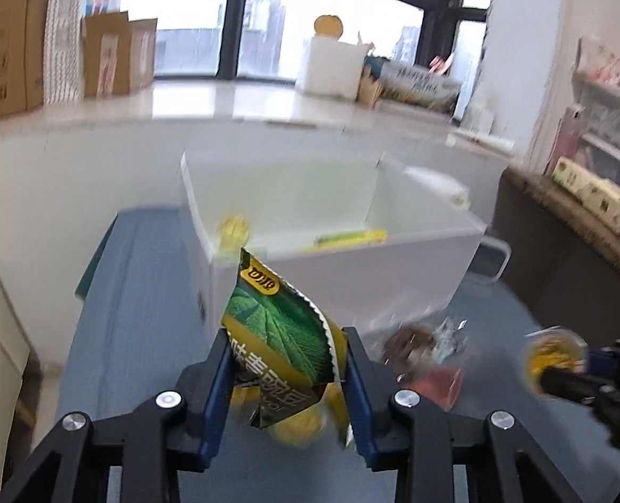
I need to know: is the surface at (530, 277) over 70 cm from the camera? Yes.
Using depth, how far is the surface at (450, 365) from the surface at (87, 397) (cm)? 34.8 cm.
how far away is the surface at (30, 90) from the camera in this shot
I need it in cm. 45.7 cm.
